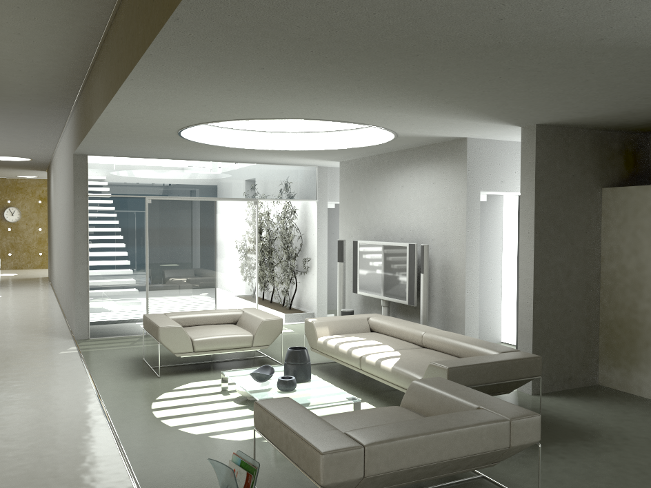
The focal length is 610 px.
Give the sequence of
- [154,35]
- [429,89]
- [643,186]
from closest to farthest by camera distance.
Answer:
[154,35], [429,89], [643,186]

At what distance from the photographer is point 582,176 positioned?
6.34 meters

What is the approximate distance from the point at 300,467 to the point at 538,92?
319 cm

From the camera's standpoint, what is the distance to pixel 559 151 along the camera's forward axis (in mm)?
6188

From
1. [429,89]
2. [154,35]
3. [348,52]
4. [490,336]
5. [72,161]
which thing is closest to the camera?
[154,35]

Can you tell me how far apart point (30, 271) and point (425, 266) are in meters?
18.0

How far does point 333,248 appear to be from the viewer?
1094 centimetres

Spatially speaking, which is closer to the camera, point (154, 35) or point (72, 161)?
point (154, 35)

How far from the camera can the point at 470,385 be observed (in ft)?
16.3

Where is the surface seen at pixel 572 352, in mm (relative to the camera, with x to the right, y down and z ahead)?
(2562, 1129, 6356)

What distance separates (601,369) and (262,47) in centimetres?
511

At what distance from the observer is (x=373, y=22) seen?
3.00m

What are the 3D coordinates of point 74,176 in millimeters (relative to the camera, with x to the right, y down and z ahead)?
(-3632, -981, 8834)

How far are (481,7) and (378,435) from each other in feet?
7.21

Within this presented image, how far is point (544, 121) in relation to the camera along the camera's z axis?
5.88m

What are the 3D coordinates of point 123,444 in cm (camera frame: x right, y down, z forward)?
(-155, 155, 471)

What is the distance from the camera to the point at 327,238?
1089cm

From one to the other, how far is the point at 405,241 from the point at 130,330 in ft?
14.4

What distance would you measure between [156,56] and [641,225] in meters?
4.89

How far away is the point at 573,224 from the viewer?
6.31m

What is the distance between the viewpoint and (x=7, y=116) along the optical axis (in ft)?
30.2

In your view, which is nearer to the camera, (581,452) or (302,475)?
(302,475)

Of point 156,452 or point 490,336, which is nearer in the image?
point 156,452
